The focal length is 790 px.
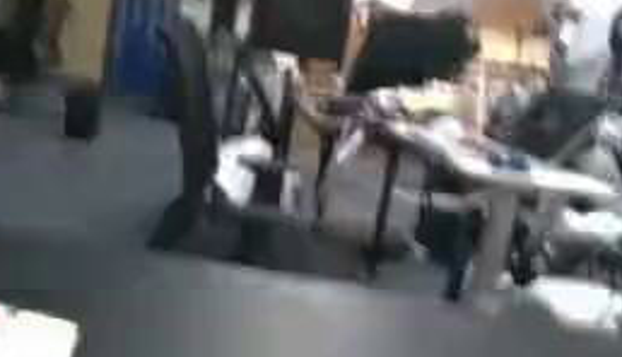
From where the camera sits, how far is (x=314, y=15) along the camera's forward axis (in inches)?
102.69

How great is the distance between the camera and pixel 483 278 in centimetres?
189.5

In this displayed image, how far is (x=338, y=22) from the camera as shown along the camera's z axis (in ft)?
8.488

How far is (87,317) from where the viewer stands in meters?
0.651

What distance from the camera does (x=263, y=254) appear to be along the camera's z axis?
178.1 cm
